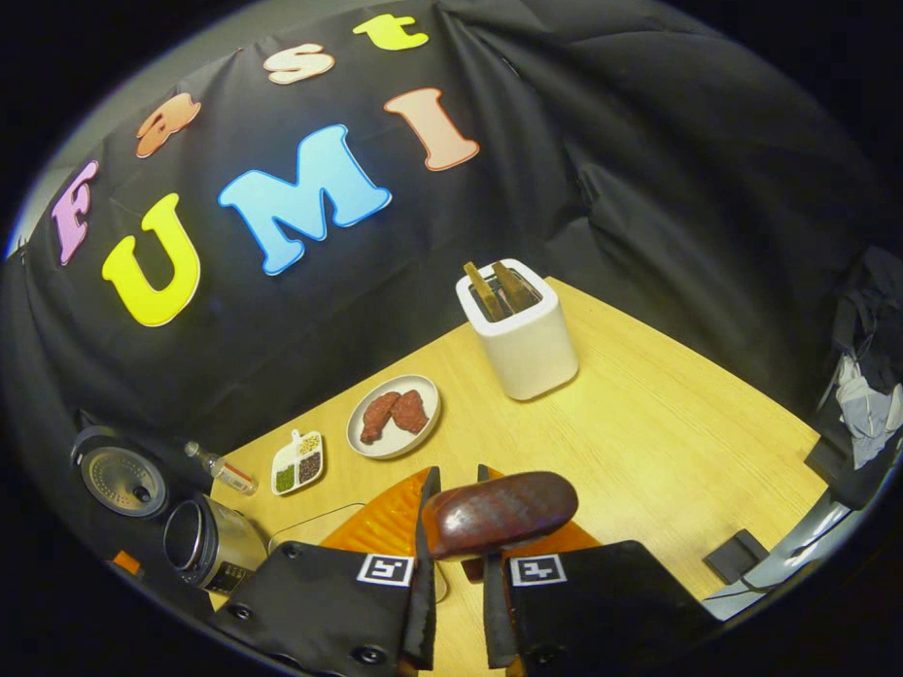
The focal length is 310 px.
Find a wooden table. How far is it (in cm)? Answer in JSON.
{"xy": [662, 452], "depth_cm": 30.0}
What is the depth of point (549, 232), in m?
0.89
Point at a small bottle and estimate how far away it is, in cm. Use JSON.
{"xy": [223, 468], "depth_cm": 49.8}
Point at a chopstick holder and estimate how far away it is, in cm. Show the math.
Pixel: (522, 340)
Edge pixels: (482, 345), (560, 306)
Apparent size = √((560 − 482)² + (345 − 306)²) = 87 px
Physical size ≈ 12.1 cm
Depth = focal length × physical size ÷ apparent size = 310 × 12.1 ÷ 87 = 43.1 cm
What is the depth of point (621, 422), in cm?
36.6
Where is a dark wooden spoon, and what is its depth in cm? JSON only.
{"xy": [499, 510], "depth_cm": 7.5}
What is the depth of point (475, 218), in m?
0.82
